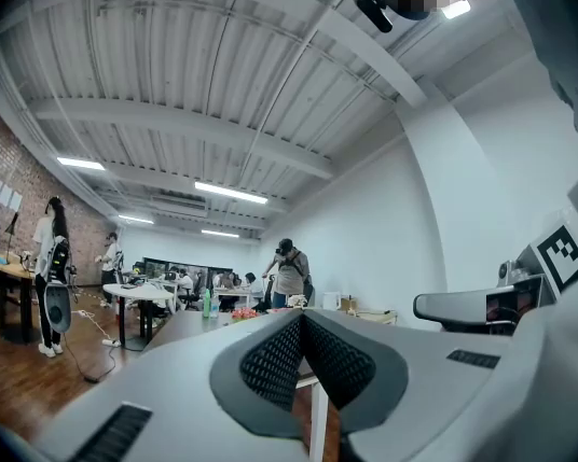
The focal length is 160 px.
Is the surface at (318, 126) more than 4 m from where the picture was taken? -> no
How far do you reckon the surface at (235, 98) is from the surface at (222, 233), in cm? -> They're about 433.5 cm apart.
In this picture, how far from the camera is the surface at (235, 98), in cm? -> That's 162.2 cm.
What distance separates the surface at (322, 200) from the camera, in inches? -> The depth is 115.3 in.
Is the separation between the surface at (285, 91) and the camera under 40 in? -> no
